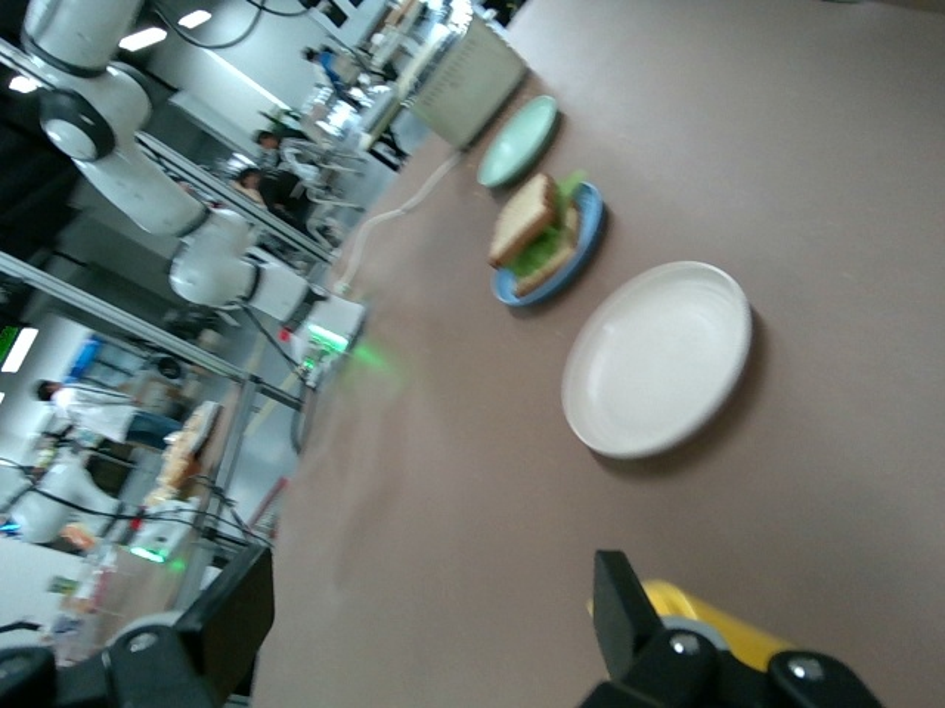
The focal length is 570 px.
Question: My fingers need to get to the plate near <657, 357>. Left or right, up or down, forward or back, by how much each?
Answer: right 0.187 m, up 0.015 m, forward 0.381 m

